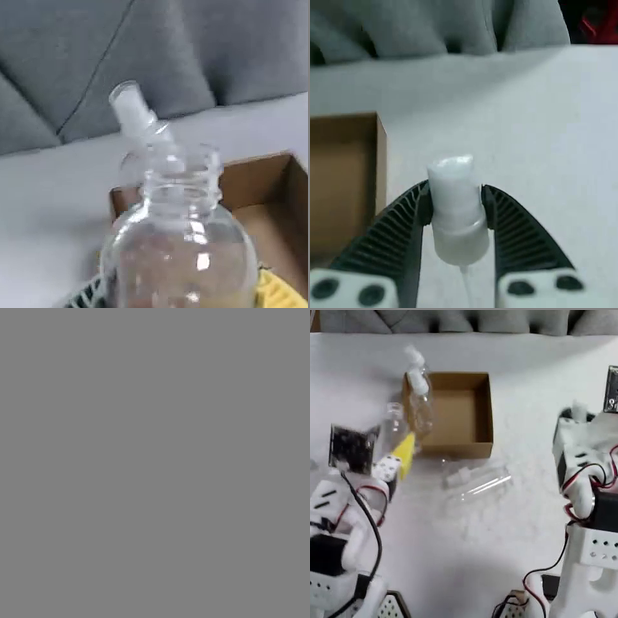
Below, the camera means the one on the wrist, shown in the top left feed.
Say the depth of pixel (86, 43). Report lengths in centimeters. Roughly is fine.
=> 39 centimeters
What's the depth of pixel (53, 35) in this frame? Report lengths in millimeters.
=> 380 millimeters
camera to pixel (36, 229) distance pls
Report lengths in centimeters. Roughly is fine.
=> 41 centimeters
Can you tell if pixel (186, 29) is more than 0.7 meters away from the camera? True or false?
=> false
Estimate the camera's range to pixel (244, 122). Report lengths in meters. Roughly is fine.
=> 0.47 meters
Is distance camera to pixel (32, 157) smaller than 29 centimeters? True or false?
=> false
